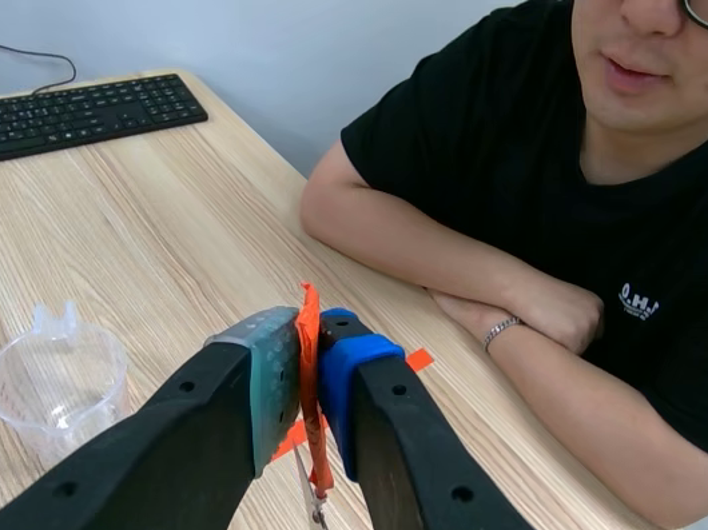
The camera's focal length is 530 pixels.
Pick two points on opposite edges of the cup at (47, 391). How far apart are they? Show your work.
Physical size ≈ 9.5 cm
Edge pixels: (12, 426), (110, 332)
Size in the image = √((110 − 12)² + (426 − 332)²) = 136 px
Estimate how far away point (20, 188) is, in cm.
61.4
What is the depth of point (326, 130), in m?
0.93
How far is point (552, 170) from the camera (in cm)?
49.6
